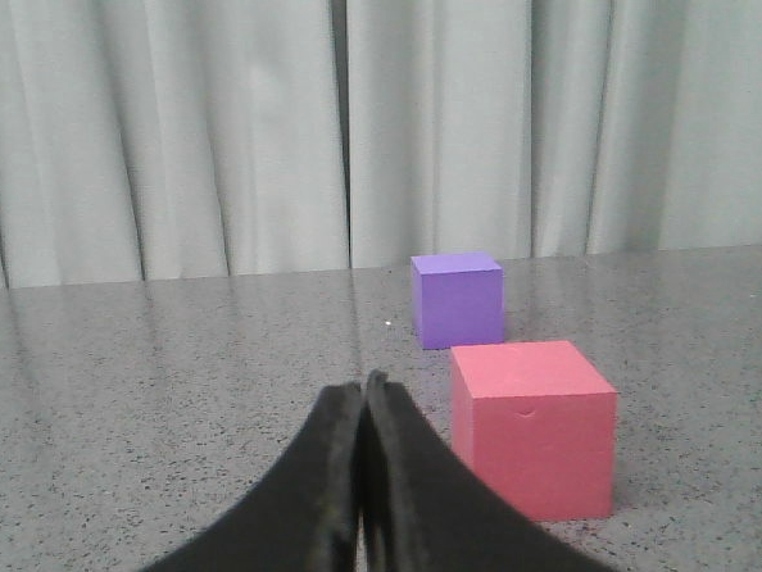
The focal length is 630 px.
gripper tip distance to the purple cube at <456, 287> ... 36cm.
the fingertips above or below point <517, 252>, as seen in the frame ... Below.
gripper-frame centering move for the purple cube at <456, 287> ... Right 7cm; down 9cm.
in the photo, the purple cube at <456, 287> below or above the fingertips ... Above.
